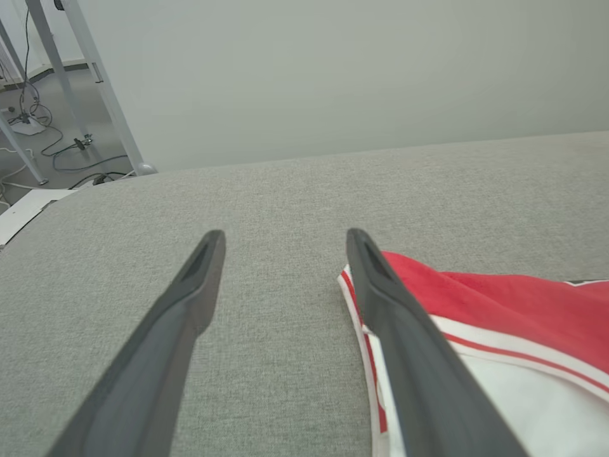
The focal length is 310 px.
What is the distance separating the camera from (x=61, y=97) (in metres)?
1.952

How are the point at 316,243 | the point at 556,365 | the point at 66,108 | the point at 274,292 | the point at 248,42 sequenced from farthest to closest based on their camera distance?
the point at 66,108, the point at 248,42, the point at 316,243, the point at 274,292, the point at 556,365

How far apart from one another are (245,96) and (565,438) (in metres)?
0.591

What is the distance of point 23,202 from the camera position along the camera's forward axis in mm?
718

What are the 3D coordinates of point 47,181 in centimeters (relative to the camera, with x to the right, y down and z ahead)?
(-103.6, -19.1, 113.7)

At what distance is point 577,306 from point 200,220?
0.296 m

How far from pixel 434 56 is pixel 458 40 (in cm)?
4.0

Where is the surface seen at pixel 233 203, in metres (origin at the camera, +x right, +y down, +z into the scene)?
(-0.077, -0.028, 0.330)

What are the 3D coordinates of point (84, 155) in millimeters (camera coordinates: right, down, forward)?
(-987, -327, 1282)

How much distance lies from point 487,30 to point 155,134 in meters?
0.633

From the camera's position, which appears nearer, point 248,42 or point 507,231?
point 507,231

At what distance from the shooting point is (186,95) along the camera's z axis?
1.835 ft

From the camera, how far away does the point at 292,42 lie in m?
0.510

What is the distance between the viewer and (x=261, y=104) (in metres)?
0.580

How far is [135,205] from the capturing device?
1.133 ft

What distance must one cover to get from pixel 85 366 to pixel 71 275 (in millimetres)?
105

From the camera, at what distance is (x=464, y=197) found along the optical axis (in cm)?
31.5

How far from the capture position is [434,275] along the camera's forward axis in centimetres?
20.9

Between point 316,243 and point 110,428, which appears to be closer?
point 110,428

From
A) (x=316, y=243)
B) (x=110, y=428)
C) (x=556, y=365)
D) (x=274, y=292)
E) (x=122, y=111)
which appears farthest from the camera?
(x=122, y=111)

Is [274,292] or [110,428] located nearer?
[110,428]

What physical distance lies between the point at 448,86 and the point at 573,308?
504 millimetres

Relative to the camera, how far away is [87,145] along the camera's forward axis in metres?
1.360
